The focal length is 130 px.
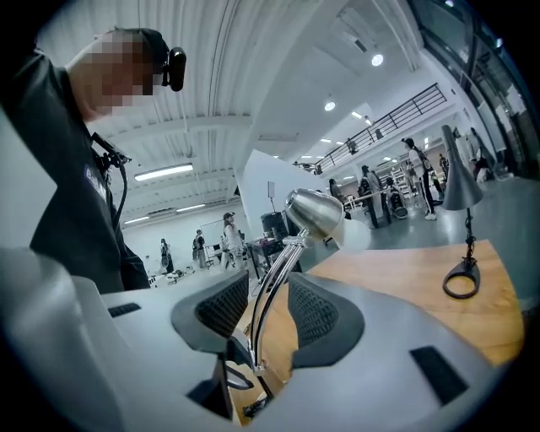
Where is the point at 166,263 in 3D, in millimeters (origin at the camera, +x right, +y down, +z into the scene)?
(-3373, 1642, 3396)

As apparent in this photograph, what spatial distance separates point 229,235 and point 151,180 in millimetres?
2519

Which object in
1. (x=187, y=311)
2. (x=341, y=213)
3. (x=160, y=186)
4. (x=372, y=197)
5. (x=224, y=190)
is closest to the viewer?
(x=187, y=311)

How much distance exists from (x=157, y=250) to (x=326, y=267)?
5489 mm

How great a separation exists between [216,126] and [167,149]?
1.111 meters

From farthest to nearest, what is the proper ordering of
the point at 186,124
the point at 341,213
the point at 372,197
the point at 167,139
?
the point at 372,197 → the point at 167,139 → the point at 186,124 → the point at 341,213

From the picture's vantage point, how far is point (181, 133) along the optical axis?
167.0cm

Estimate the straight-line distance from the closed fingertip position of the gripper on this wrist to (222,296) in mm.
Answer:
48

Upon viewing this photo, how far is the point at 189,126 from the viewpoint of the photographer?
4.753 feet

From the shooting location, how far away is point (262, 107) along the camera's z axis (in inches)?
58.53

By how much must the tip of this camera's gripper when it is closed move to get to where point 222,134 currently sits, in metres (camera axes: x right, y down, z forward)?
(-0.855, -1.516, 1.956)

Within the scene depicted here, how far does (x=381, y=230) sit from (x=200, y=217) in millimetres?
5388

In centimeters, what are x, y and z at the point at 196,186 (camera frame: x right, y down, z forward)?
(-228.8, -87.5, 365.6)

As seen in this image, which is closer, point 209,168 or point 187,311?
point 187,311

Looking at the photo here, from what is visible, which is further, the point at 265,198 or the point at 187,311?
the point at 265,198

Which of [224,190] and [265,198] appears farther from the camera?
[224,190]

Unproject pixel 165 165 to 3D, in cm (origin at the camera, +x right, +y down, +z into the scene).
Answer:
(-225.2, -105.0, 224.8)

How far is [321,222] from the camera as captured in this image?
0.410 feet

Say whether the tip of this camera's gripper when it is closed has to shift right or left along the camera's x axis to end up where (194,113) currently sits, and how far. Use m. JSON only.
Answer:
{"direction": "left", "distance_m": 1.066}

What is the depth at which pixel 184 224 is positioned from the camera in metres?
4.237

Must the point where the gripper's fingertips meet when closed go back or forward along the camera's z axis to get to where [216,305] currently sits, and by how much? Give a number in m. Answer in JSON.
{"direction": "back", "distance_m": 0.048}

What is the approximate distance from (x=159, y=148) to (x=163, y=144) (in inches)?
5.60

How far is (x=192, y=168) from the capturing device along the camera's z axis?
220.5cm

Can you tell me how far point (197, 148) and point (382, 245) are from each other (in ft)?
12.341

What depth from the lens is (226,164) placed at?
322.0 centimetres

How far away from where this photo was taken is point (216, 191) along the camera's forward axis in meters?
4.464

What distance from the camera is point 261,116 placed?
165.5 centimetres
